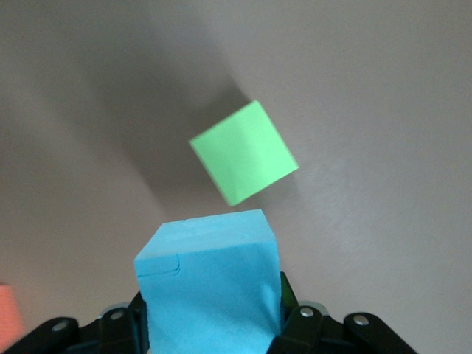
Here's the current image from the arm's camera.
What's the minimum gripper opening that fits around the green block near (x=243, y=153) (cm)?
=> 6.0 cm
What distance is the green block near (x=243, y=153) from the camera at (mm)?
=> 212 mm
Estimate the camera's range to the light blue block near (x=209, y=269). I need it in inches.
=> 4.5 in
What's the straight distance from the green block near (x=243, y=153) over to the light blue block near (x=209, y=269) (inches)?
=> 4.5 in
